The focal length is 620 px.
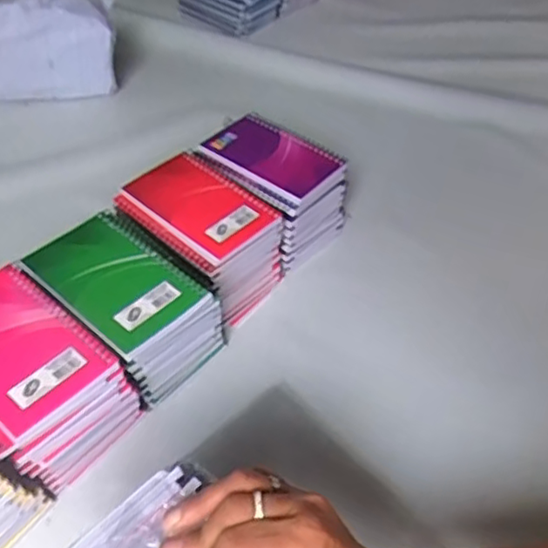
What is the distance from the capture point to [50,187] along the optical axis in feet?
2.375

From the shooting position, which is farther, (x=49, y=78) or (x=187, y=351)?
(x=49, y=78)

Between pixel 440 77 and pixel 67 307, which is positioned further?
pixel 440 77

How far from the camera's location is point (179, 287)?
1.540 ft

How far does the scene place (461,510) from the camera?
1.542ft

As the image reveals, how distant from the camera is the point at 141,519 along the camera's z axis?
0.333 metres

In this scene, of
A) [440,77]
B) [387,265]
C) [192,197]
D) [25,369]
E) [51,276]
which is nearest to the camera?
[25,369]

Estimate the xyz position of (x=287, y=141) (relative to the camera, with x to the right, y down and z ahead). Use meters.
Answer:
(0.014, -0.137, 0.637)

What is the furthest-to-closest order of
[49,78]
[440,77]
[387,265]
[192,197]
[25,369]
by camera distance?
[440,77] → [49,78] → [387,265] → [192,197] → [25,369]

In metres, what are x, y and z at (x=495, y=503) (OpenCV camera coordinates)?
(0.169, 0.175, 0.473)

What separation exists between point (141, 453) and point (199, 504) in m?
0.191

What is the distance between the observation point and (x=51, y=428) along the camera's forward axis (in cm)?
41.0

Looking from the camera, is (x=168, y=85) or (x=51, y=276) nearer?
(x=51, y=276)

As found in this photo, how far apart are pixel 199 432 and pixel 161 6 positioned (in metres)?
0.821

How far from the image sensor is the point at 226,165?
23.80 inches

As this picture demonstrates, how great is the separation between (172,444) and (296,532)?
0.237m

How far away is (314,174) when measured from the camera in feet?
2.057

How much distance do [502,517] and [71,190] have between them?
552 mm

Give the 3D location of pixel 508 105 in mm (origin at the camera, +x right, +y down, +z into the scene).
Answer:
(331, -237, 865)

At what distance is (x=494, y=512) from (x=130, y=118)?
2.072 feet

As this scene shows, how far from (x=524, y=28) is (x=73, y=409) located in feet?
3.131

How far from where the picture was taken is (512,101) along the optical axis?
85.5 cm

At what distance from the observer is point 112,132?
0.805 meters
